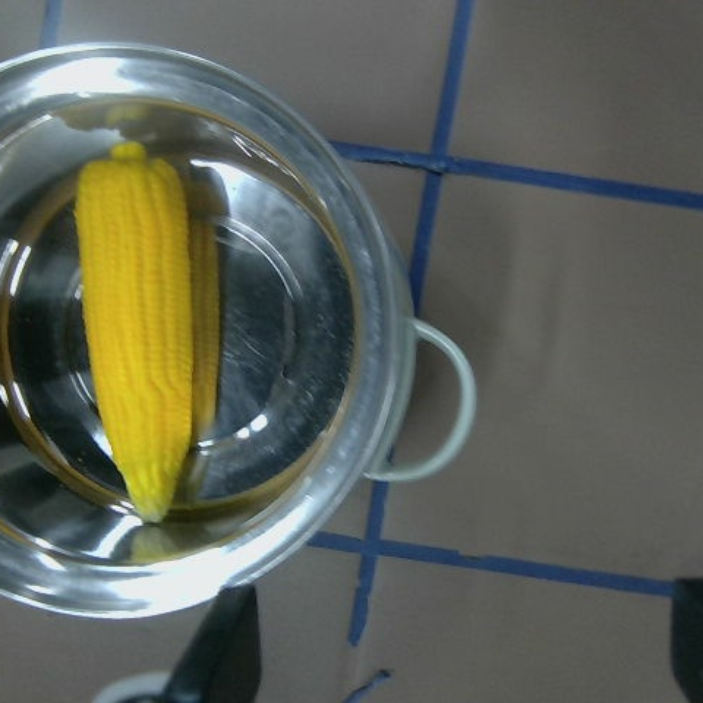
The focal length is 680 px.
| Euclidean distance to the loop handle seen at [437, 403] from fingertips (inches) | 10 |
